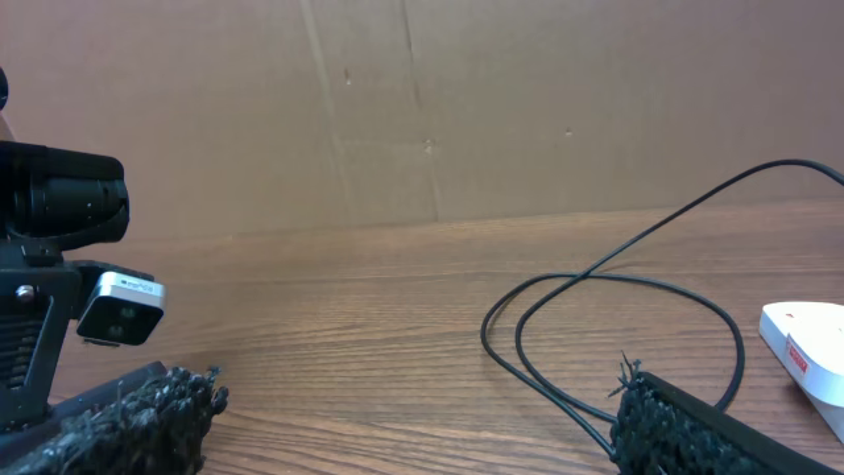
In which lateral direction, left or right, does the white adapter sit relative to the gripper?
Right
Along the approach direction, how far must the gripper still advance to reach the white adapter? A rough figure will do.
172 millimetres
